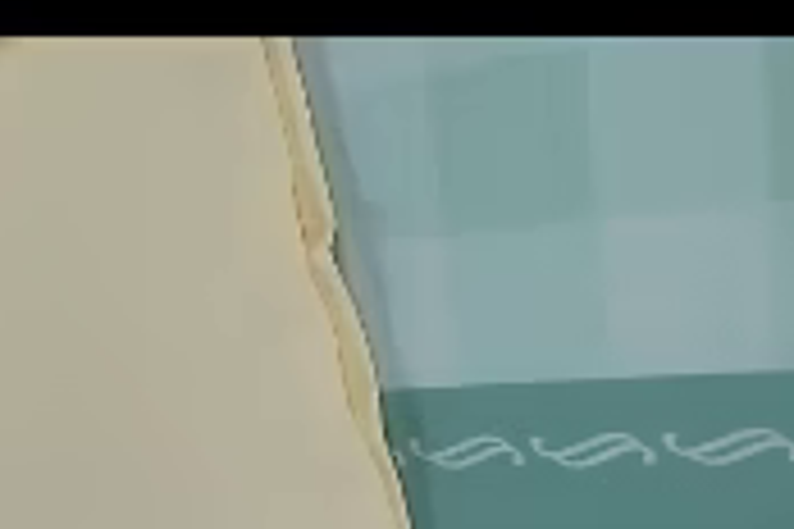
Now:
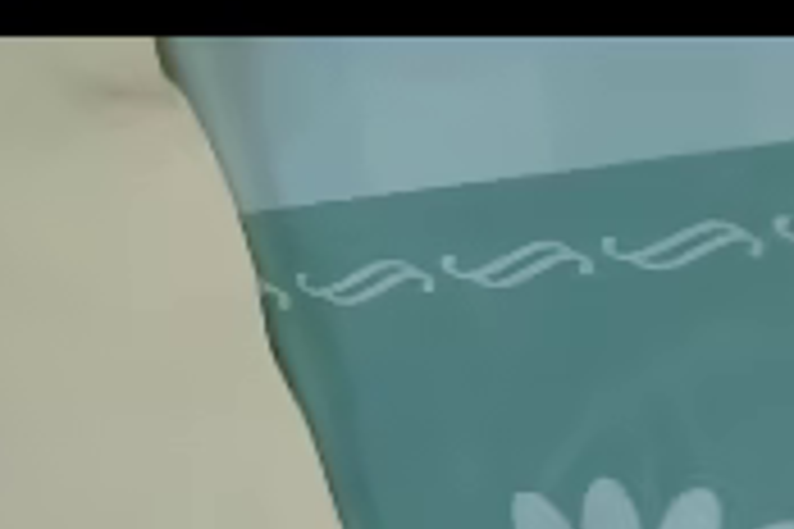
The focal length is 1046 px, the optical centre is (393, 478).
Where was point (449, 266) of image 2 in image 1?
[671, 443]
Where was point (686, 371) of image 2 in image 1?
out of view
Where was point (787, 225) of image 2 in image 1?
out of view
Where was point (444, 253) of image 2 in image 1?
[666, 429]
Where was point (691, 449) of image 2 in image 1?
out of view
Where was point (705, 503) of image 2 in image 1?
out of view
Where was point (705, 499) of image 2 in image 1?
out of view
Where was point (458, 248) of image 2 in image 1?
[678, 426]
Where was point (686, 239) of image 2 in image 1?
out of view
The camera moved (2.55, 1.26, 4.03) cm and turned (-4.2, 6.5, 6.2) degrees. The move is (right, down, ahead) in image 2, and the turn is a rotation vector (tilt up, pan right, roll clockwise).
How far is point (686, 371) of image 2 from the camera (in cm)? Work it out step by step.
In image 1: out of view, so can't triangulate
Depth by eye: about 24.0 cm
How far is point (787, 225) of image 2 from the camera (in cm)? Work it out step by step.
In image 1: out of view, so can't triangulate
Depth by eye: about 22.3 cm
